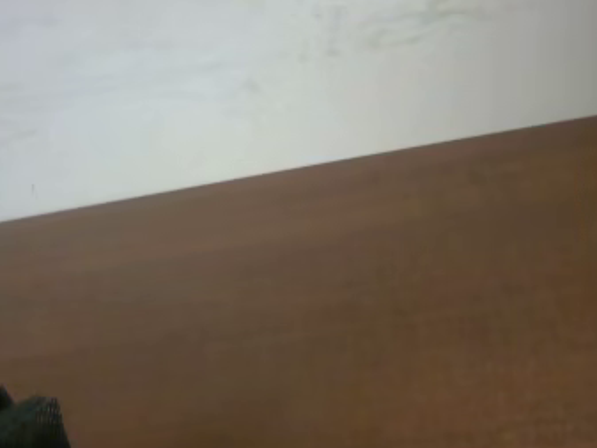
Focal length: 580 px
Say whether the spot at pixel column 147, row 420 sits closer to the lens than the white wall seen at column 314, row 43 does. yes
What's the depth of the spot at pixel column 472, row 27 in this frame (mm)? 556 millimetres
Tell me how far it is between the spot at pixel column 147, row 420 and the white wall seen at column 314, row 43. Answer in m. 0.387 metres
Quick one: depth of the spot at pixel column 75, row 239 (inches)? 23.3 inches
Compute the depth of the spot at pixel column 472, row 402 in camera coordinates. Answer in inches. 12.0 inches
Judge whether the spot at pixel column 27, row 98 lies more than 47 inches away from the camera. no
